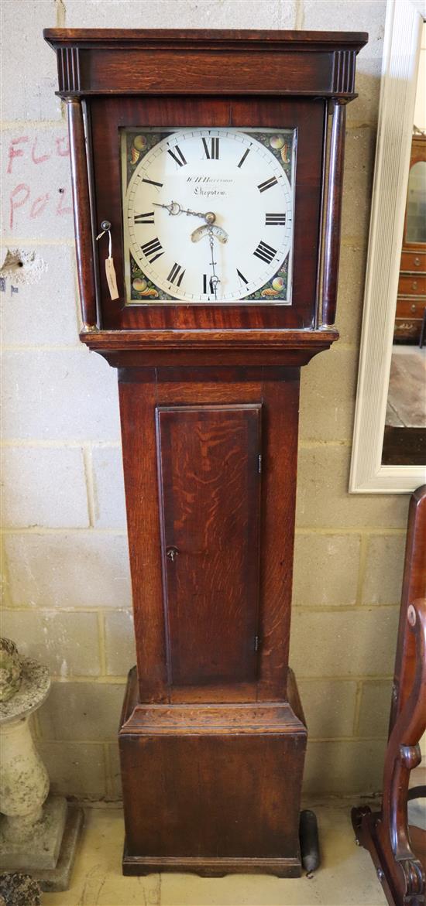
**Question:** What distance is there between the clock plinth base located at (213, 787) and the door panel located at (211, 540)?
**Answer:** 0.67 m

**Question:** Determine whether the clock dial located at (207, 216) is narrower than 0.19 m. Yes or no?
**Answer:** no

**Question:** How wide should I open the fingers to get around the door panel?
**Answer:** 0.22 m

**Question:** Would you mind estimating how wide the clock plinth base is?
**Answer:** 0.45 m

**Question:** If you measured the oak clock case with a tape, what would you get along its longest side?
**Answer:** 1.78 m

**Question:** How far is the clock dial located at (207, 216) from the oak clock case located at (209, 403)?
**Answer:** 0.40 m

